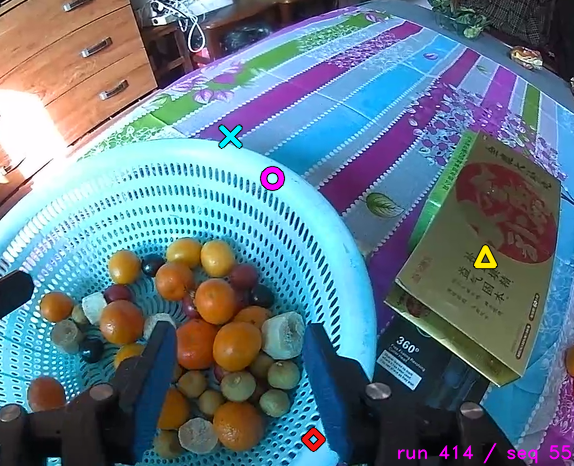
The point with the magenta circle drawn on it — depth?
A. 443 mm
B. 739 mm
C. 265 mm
C
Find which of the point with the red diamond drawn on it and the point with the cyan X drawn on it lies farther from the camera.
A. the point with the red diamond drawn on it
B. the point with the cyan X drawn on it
B
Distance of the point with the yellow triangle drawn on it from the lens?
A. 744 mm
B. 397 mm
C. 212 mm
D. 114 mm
C
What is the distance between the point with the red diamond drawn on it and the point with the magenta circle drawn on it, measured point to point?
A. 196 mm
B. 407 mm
A
